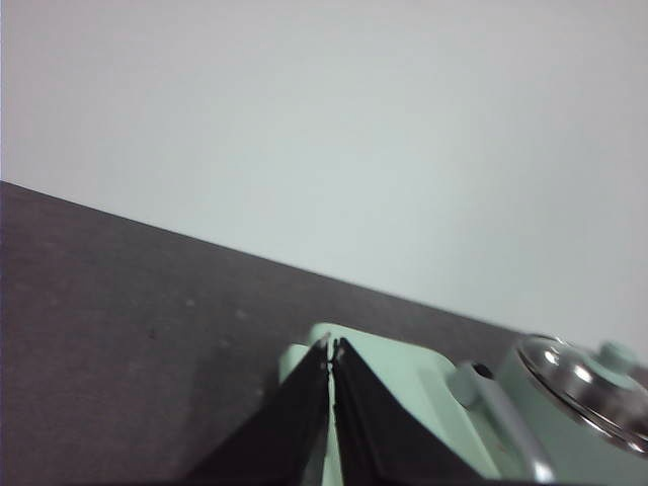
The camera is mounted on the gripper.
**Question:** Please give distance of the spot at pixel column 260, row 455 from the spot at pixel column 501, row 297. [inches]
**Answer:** 34.6

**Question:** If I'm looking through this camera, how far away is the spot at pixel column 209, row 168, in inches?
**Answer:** 27.6

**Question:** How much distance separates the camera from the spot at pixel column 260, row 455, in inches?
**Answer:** 2.9

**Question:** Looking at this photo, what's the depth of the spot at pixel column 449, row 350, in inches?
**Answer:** 27.9

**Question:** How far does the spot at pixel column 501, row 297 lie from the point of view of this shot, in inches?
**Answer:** 34.7

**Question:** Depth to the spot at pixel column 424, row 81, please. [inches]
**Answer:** 27.7

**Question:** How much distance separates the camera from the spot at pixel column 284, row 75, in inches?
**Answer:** 26.3

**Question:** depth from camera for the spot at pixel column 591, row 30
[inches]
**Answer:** 28.0

